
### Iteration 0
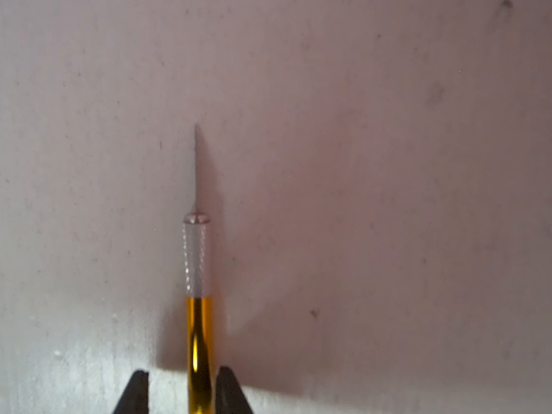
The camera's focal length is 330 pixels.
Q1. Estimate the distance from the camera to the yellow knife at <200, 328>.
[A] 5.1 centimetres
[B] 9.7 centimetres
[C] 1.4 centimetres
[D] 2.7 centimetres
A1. B

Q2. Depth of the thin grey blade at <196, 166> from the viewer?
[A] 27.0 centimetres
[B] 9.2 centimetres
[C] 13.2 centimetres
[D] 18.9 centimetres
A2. B

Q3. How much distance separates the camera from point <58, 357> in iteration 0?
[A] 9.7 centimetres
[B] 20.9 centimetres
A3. A


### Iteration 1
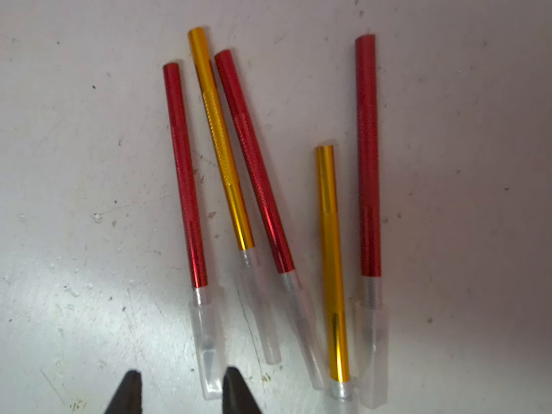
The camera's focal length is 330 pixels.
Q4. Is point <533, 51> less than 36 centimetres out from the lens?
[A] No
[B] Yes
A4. B

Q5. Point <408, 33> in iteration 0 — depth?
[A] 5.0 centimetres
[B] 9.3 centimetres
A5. B

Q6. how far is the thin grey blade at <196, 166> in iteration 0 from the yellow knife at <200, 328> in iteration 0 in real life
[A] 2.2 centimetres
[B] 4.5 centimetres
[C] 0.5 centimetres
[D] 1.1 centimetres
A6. B

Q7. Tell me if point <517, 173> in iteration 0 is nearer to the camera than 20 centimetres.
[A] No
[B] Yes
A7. B

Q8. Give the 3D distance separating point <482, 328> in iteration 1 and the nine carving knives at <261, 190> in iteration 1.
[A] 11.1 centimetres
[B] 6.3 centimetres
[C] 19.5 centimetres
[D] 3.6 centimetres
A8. A

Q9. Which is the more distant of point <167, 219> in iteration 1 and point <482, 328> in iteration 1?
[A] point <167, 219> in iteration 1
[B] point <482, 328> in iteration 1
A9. B

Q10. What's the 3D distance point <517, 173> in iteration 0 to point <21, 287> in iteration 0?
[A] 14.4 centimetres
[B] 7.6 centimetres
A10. A

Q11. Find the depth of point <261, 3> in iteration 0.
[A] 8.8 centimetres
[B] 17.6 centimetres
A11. A

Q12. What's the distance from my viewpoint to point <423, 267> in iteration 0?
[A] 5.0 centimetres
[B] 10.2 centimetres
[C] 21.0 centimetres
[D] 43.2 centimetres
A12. B

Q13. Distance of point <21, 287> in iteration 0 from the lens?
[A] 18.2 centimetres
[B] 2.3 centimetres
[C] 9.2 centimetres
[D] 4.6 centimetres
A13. C

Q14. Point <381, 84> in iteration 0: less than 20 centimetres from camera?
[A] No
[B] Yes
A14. B

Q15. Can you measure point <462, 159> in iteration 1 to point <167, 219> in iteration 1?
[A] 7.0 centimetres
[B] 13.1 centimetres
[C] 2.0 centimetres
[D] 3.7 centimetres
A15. B

